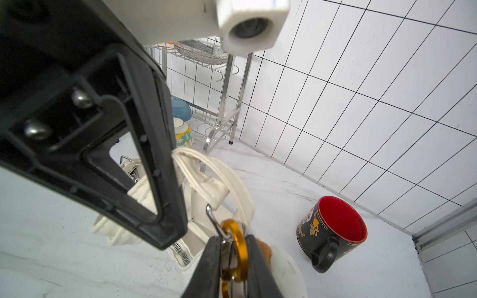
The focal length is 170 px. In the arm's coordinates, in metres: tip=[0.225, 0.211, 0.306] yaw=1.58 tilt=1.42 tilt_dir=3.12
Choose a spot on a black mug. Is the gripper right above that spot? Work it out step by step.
Black mug: pixel (322, 236)
Going straight down, the gripper lands at: (232, 244)
Error right in the image ~ 0.233 m
Error up in the image ~ 0.140 m
Image right, in the arm's axes = (cos(yaw), sin(yaw)) = (cos(1.58), sin(1.58)) = (-0.009, 1.000)
Image up, in the arm's axes = (-sin(yaw), cos(yaw)) = (-1.000, -0.009)
Move = error right * image right + error up * image up = 0.233 * (-0.009, 1.000) + 0.140 * (-1.000, -0.009) = (-0.142, 0.232) m
Target = tip + move = (0.225, 0.211) + (-0.142, 0.232) = (0.083, 0.443) m
Distance to move = sqrt((-0.142)**2 + 0.232**2) = 0.272 m
Lined up (within 0.02 m)? 0.272 >= 0.02, so no
